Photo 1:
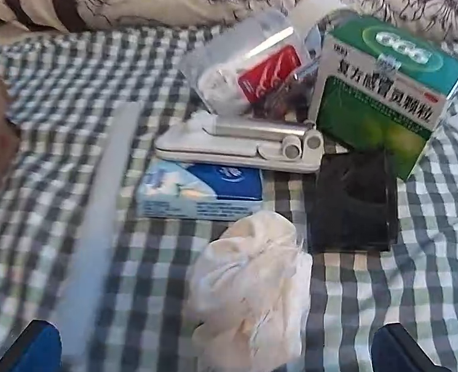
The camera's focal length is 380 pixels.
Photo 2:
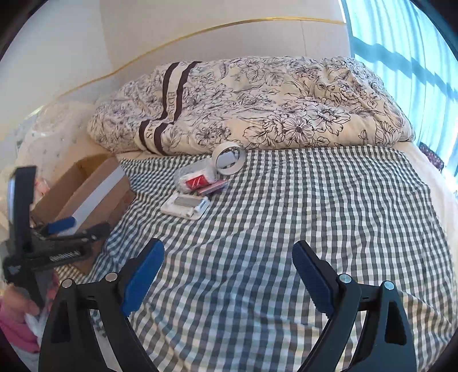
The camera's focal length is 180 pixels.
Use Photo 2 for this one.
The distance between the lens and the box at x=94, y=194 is 30.7 cm.
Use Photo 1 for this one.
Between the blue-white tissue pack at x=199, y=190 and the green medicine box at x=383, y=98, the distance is 13.1 cm.
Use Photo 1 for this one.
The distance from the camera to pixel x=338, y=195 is 20.9 cm.
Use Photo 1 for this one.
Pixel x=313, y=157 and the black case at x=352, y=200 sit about 4.1 cm from each other.
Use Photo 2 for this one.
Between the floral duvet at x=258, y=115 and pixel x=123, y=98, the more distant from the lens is pixel x=123, y=98.
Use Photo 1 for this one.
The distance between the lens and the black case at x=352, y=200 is 20.5 cm.
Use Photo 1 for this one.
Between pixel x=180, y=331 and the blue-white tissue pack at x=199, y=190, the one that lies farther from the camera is the blue-white tissue pack at x=199, y=190.
